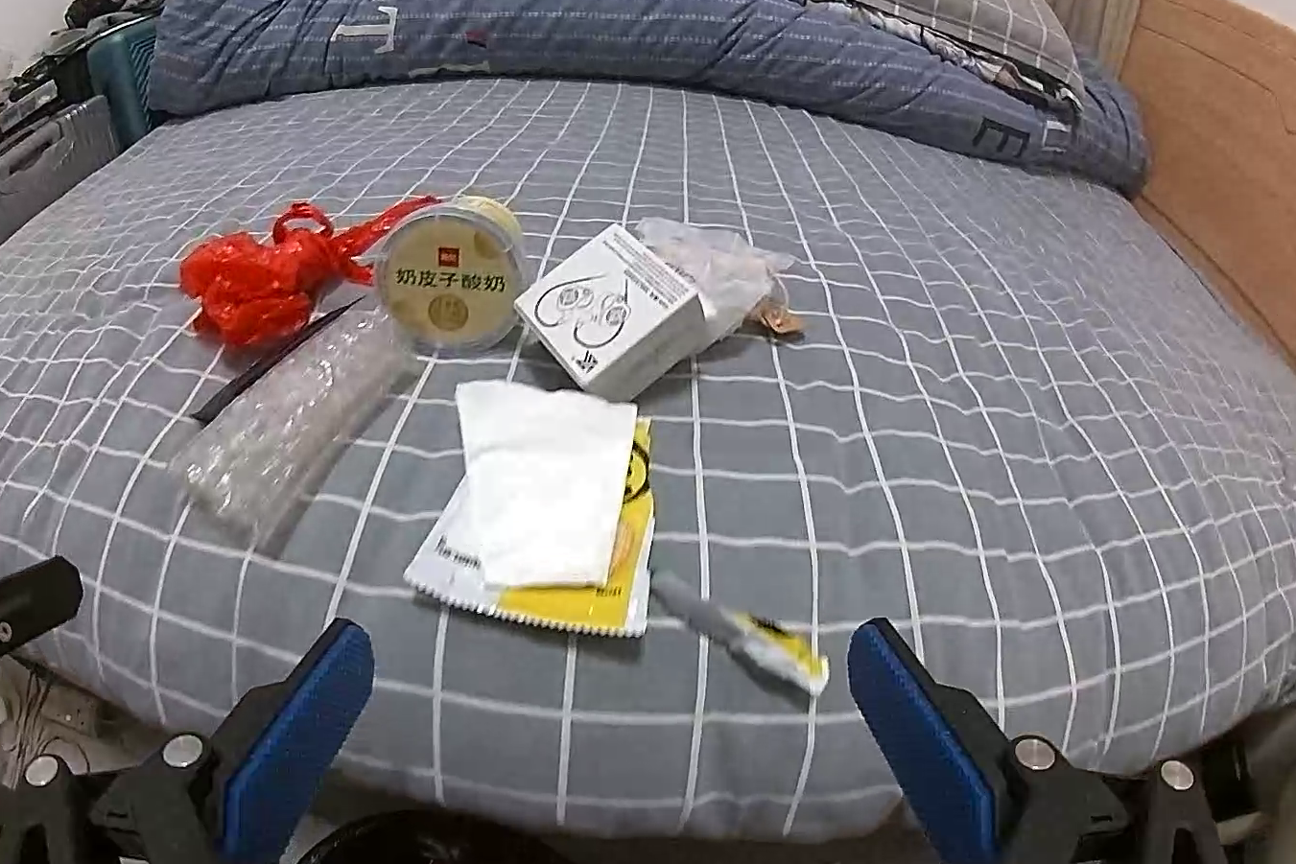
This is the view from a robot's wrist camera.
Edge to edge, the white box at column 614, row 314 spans 7.2 cm.
